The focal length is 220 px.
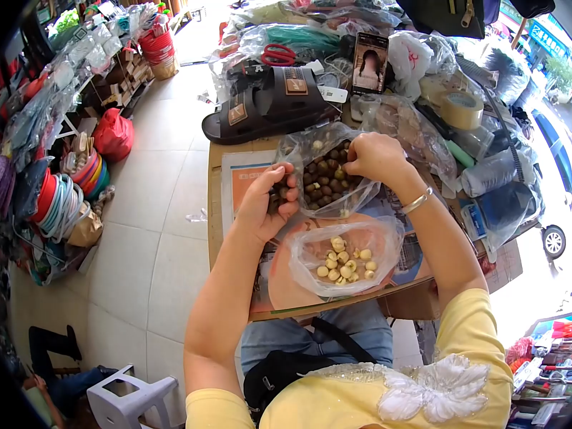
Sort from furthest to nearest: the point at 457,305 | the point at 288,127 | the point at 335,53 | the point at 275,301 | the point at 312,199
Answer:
1. the point at 335,53
2. the point at 288,127
3. the point at 312,199
4. the point at 275,301
5. the point at 457,305

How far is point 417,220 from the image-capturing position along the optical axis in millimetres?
272

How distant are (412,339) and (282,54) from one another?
1332mm

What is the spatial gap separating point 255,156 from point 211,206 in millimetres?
120

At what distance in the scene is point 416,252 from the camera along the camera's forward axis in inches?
12.72

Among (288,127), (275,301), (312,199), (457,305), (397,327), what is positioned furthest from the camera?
(397,327)

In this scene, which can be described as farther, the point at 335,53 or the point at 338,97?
the point at 335,53

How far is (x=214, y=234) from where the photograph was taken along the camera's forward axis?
0.36m

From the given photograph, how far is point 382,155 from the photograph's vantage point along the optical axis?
278mm

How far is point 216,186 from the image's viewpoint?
38.0 centimetres

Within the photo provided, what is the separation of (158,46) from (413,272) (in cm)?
249.6

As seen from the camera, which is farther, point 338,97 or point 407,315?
point 407,315

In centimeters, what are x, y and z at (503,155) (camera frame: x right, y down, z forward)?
(51.0, -13.5, 31.0)

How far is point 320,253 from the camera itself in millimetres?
331

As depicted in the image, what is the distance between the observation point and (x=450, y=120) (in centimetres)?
35.4

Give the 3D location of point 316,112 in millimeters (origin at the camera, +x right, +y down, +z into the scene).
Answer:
(57, -196, 385)

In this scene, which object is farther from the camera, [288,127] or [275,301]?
[288,127]

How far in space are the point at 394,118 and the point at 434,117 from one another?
131 mm

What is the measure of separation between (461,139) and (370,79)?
27.3 centimetres

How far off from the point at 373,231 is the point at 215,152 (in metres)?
0.34

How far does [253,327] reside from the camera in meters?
0.51

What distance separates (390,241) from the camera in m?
0.29

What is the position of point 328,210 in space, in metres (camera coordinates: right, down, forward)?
(0.067, -0.007, 0.341)
